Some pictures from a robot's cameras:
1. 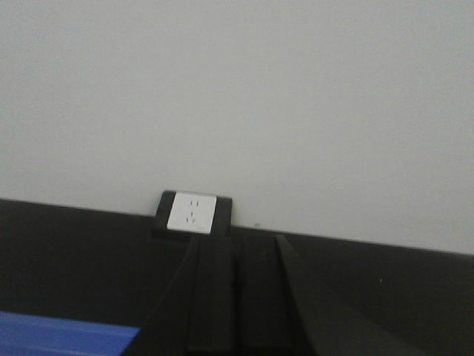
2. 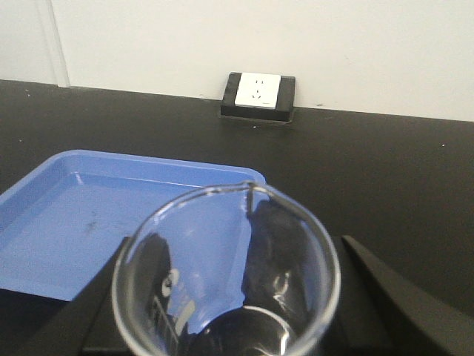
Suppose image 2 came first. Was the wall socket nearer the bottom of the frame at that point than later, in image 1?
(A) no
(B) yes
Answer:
(A) no
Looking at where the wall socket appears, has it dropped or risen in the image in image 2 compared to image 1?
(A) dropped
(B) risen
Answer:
(B) risen
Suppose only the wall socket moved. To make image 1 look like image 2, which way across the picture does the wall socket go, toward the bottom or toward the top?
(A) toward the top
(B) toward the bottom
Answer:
(A) toward the top
